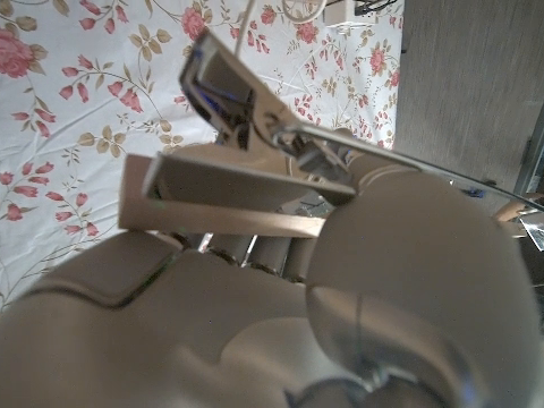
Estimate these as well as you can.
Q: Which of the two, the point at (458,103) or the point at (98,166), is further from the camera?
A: The point at (458,103).
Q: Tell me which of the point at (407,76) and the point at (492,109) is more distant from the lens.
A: The point at (407,76).
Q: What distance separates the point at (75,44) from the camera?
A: 39.2 centimetres.
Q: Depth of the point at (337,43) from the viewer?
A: 73.9 centimetres.
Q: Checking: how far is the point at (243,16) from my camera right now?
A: 53.9 centimetres.
